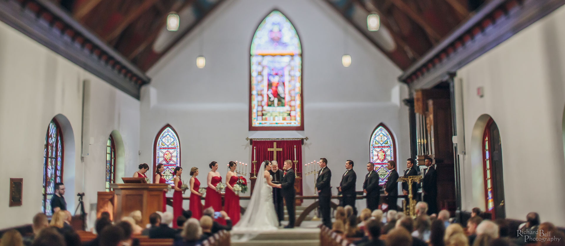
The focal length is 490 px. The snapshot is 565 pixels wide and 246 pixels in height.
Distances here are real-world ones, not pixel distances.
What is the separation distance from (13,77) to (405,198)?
7327 mm

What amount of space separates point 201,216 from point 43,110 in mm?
3383

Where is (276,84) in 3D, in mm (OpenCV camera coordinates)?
(-175, -1077, 13609)

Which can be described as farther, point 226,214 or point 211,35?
point 211,35

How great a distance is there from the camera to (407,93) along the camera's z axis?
13.4 metres

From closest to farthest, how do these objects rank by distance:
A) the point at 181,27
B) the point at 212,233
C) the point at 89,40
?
the point at 212,233
the point at 89,40
the point at 181,27

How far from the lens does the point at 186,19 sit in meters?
12.9

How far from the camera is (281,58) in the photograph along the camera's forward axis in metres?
13.7

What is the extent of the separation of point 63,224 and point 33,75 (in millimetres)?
3155

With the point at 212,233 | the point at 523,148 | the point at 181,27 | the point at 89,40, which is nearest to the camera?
the point at 212,233

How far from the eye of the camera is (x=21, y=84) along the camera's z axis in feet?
24.7

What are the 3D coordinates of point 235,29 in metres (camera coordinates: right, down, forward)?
(-1.31, -2.58, 13.58)

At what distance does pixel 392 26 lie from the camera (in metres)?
11.9

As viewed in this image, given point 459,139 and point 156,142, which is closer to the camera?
point 459,139

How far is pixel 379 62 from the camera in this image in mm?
13461

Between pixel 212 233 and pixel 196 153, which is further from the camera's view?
pixel 196 153

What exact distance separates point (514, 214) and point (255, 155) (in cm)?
686

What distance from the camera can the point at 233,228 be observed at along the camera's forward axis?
8.16 metres

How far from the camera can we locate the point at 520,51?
760 cm

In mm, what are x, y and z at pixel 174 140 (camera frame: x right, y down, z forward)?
(-2933, 478, 13273)

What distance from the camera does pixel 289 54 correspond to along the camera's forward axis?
1366cm

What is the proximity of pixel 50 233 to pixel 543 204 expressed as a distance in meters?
6.45

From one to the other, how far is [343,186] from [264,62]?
5.90m
